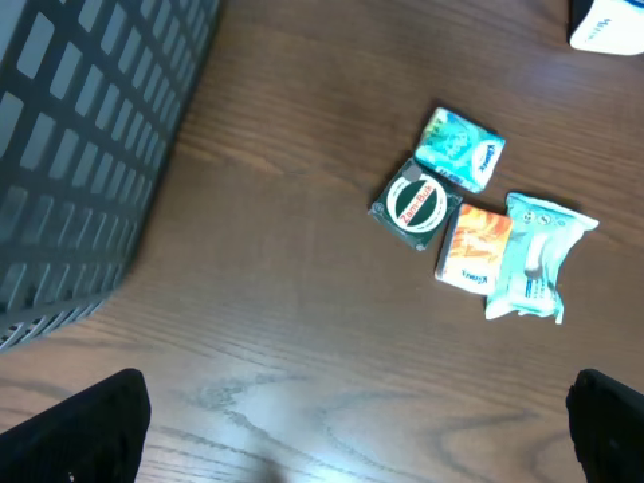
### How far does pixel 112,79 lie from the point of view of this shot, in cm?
25.3 centimeters.

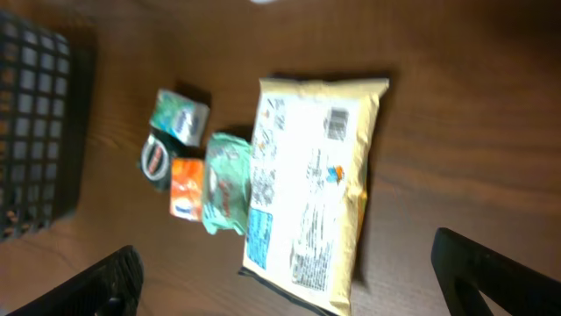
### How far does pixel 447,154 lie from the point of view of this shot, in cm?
23.7 centimeters.

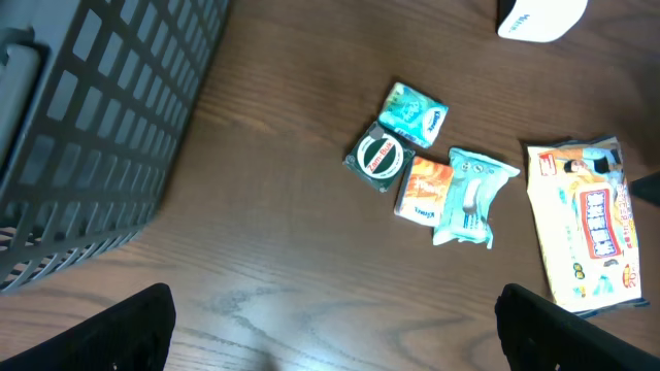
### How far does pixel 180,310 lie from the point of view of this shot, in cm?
39.6 centimeters.

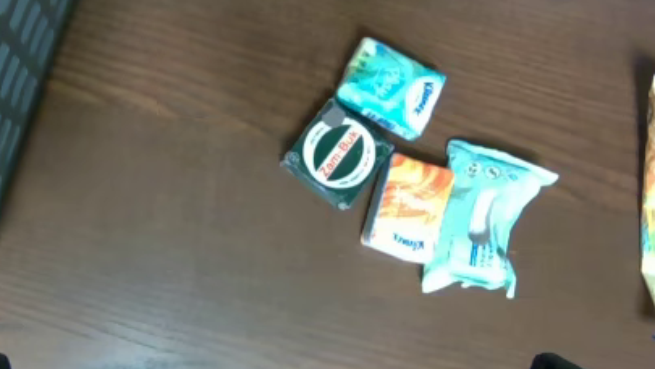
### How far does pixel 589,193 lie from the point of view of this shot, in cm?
47.3 centimeters.

